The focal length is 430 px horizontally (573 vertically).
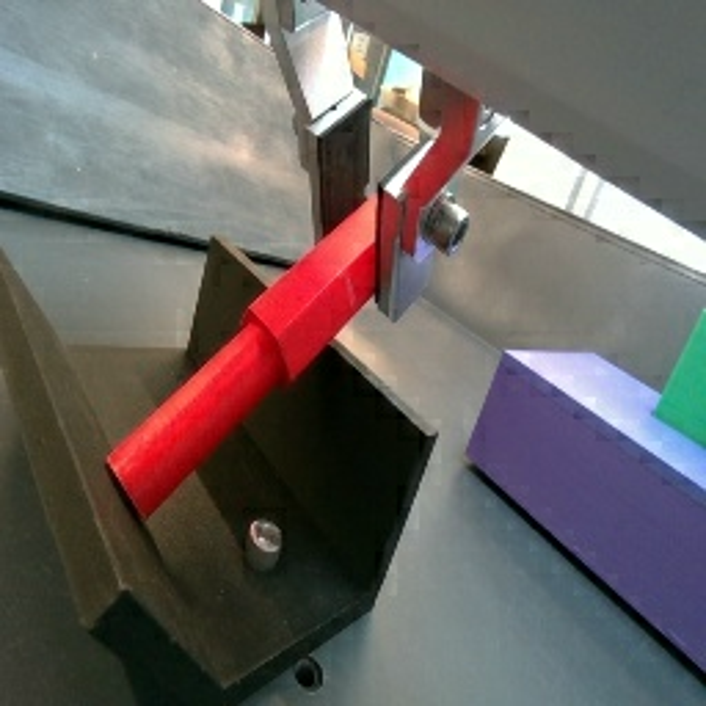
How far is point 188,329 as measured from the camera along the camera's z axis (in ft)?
0.758

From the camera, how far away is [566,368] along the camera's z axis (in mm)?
263

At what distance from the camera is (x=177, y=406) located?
109mm

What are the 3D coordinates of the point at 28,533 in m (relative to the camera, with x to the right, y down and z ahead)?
(-0.078, 0.034, 0.105)

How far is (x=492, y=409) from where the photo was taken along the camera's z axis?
0.753 ft

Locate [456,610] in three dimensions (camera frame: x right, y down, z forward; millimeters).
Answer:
(38, 67, 148)

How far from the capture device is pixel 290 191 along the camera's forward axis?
0.443m

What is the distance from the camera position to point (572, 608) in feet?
0.579

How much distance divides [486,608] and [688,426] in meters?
0.184

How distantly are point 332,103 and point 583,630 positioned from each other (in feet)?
0.572

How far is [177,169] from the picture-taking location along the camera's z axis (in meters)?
0.343

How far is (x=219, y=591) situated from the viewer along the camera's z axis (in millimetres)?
106

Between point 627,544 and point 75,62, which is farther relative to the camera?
point 75,62

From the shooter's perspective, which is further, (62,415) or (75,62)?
(75,62)

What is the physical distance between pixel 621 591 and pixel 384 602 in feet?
0.408

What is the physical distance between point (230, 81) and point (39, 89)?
176 millimetres

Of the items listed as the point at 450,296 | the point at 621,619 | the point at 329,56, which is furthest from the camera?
the point at 450,296
